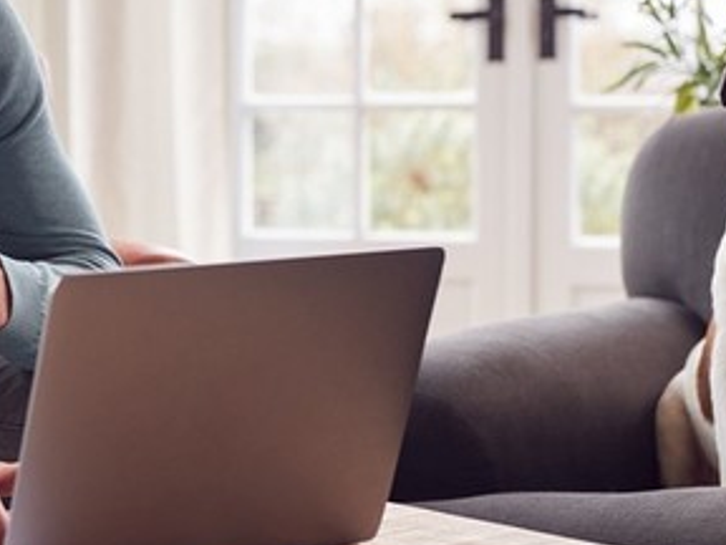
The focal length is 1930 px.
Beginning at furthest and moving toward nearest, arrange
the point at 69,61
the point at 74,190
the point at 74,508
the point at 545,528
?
the point at 69,61 > the point at 74,190 > the point at 545,528 > the point at 74,508

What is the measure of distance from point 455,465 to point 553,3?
2.30 metres

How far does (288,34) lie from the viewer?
4481 mm

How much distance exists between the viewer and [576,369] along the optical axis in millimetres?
2288

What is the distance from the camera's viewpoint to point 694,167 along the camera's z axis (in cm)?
255

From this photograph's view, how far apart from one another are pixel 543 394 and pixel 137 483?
1.05 metres

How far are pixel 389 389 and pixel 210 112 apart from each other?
9.62 feet

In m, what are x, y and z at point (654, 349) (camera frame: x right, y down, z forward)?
(0.36, 0.09, 2.44)

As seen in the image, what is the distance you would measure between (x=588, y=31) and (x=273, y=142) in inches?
30.8

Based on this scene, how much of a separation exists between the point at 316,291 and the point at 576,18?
10.0 feet

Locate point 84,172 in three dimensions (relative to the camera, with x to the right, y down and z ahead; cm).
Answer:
(-62, -22, 428)

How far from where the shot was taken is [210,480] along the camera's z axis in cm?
129

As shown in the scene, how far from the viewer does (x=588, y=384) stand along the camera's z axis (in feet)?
7.52

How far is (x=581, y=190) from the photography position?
4.29m

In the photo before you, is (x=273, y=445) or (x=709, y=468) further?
(x=709, y=468)

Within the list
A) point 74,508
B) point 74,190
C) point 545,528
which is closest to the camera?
point 74,508

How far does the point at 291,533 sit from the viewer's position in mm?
1378

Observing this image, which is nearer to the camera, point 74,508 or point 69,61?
point 74,508

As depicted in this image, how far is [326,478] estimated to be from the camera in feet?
4.54

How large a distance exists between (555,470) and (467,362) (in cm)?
16

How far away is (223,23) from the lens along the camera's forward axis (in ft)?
14.0

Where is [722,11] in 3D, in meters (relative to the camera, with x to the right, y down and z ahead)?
(0.73, -0.54, 3.99)
